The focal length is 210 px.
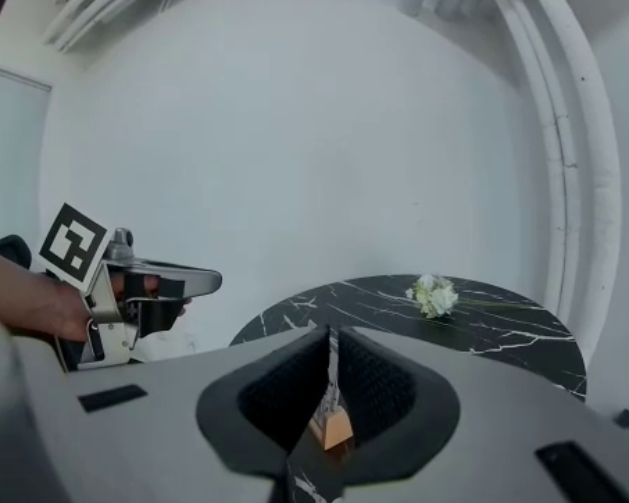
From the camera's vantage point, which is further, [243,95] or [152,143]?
[152,143]

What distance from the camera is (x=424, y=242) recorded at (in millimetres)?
779

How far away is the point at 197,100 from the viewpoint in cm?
82.2

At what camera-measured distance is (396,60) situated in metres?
0.644

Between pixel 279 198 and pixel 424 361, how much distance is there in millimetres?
838

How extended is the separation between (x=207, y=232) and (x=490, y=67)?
156.4 centimetres

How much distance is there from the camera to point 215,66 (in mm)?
775

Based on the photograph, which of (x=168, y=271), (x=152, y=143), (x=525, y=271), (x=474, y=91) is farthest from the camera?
(x=152, y=143)

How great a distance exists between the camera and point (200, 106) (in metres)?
0.825

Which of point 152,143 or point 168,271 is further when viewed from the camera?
point 152,143

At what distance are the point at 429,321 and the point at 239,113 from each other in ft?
3.472

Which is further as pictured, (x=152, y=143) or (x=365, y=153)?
(x=152, y=143)

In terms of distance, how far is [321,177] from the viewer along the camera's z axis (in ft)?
2.625

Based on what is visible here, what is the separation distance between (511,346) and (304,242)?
740mm

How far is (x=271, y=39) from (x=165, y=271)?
3.757 ft

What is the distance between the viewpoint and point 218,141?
84.2 cm

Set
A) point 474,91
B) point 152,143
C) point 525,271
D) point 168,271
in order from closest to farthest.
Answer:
point 168,271
point 474,91
point 525,271
point 152,143

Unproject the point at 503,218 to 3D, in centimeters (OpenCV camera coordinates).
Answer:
(81.2, -12.3, 69.2)

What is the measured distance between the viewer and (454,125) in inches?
26.03

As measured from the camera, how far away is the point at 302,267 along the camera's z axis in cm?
88.2

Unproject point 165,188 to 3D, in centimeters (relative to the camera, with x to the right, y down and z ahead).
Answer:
(-76.1, -30.1, 93.0)

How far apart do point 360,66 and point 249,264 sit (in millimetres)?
998

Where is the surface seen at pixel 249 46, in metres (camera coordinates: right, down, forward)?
(-0.348, -0.977, 0.730)
